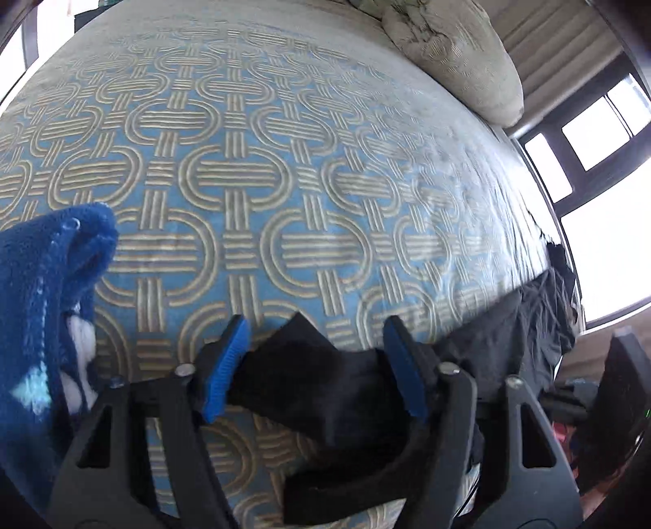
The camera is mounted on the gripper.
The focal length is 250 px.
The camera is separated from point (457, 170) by 35 cm.
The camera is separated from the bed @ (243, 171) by 18 cm.
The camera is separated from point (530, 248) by 42 cm.
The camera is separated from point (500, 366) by 22 cm.
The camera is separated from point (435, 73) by 58 cm.
